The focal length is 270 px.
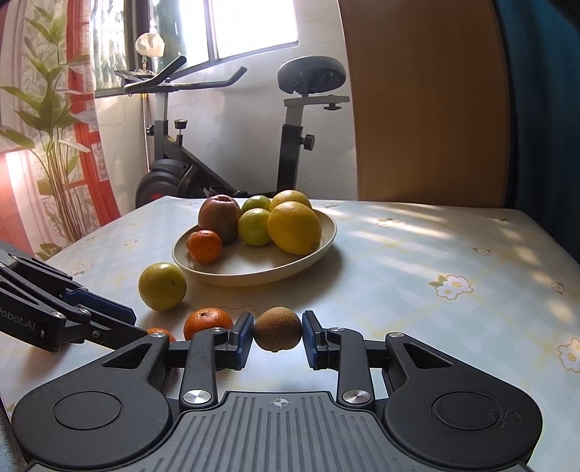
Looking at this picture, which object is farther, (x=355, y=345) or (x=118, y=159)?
(x=118, y=159)

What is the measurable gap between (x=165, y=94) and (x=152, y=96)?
0.459m

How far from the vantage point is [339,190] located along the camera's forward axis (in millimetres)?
1110

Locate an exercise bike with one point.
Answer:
(290,158)

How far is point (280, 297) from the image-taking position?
24.4 centimetres

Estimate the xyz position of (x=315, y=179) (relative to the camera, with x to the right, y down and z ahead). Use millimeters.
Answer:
(160, -321, 1129)

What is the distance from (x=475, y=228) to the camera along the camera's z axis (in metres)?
0.311

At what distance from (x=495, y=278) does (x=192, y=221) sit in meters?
0.463

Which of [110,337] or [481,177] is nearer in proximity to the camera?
[110,337]

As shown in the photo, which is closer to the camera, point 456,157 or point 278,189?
point 456,157

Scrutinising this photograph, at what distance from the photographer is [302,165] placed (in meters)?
1.121

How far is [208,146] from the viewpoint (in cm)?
124.7

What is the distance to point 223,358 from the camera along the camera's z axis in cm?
9.6

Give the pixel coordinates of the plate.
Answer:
[217, 274]

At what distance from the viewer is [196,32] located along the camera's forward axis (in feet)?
3.550

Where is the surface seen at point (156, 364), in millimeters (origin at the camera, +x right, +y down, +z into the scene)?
(-37, 34, 72)

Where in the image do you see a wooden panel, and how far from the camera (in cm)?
(427, 102), 36.7 cm

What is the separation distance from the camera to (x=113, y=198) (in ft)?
2.835

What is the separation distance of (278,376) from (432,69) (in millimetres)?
510

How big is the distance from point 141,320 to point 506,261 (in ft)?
1.309

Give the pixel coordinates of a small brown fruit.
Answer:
(278, 329)
